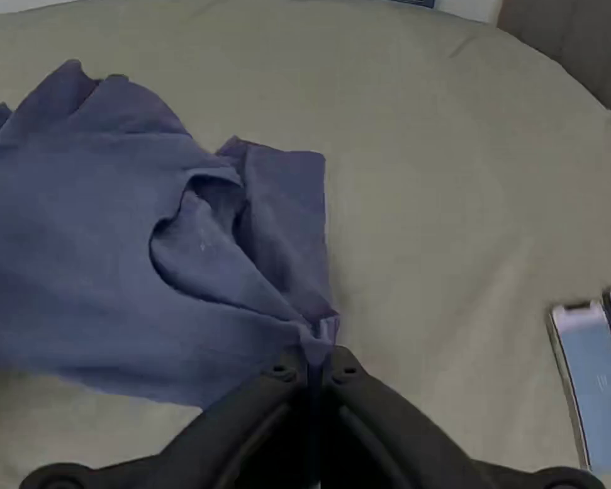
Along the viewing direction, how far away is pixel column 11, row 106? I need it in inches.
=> 14.0in
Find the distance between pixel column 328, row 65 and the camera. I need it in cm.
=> 46.5cm
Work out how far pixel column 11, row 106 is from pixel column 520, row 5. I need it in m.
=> 1.072m
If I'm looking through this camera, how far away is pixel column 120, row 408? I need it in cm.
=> 18.4cm
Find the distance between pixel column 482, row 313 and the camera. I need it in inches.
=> 9.7in
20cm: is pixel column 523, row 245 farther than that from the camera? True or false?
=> true
